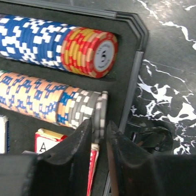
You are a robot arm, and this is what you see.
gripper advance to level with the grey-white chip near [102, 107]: 0.8cm
